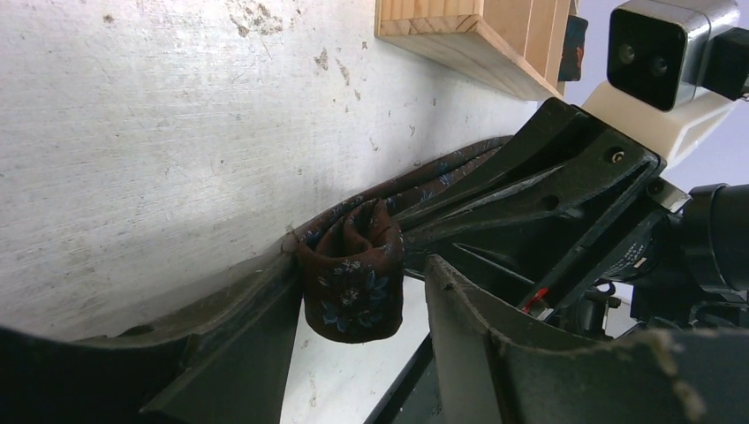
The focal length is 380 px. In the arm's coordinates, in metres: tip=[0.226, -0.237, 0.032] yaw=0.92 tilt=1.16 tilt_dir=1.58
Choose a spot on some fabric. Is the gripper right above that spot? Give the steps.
Fabric: pixel (350, 229)
Spot straight below the gripper: (357, 259)
Offset right in the picture ≈ 0.009 m
Offset up in the picture ≈ 0.008 m
Picture right, in the arm's axes = (cos(yaw), sin(yaw)) = (cos(0.92), sin(0.92)) = (0.606, 0.796)
Picture up, in the arm's axes = (-sin(yaw), cos(yaw)) = (-0.796, 0.606)
Move = offset right · picture right + offset up · picture up = 0.009 · (0.606, 0.796) + 0.008 · (-0.796, 0.606) = (-0.001, 0.012) m
New position = tip + move = (0.226, -0.237) + (-0.001, 0.012) = (0.225, -0.225) m
Length of the move = √((-0.001)² + 0.012²) = 0.012 m
Lined up (within 0.02 m)? 0.012 < 0.02, so yes
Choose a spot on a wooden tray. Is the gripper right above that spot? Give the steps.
Wooden tray: pixel (495, 39)
Spot straight below the gripper: (357, 259)
Offset right in the picture ≈ 0.082 m
Offset up in the picture ≈ 0.087 m
Picture right, in the arm's axes = (cos(yaw), sin(yaw)) = (cos(0.92), sin(0.92)) = (0.606, 0.796)
Picture up, in the arm's axes = (-sin(yaw), cos(yaw)) = (-0.796, 0.606)
Move = offset right · picture right + offset up · picture up = 0.082 · (0.606, 0.796) + 0.087 · (-0.796, 0.606) = (-0.020, 0.118) m
New position = tip + move = (0.226, -0.237) + (-0.020, 0.118) = (0.206, -0.119) m
Length of the move = √((-0.020)² + 0.118²) = 0.120 m
Lined up (within 0.02 m)? 0.120 ≥ 0.02, so no
